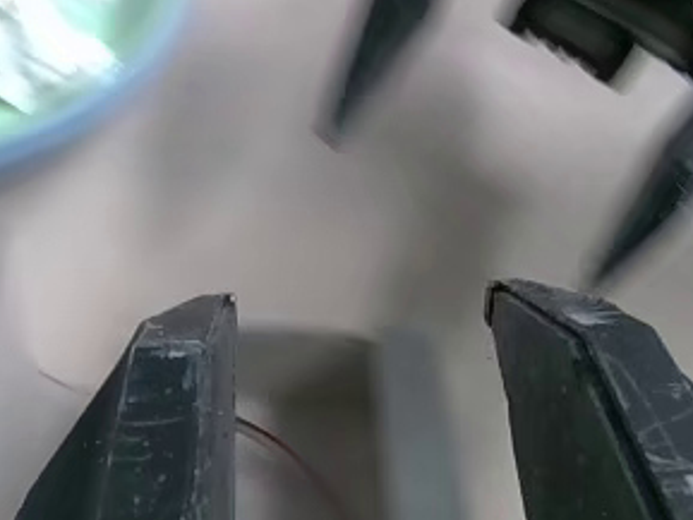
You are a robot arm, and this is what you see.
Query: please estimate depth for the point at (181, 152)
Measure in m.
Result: 0.253 m.
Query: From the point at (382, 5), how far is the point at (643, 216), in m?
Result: 0.073 m.
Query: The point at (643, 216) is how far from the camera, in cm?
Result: 19.2 cm.
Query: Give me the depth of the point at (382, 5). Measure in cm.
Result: 21.2 cm.
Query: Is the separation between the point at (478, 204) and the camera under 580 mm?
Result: Yes.
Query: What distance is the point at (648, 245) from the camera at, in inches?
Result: 7.6 in.
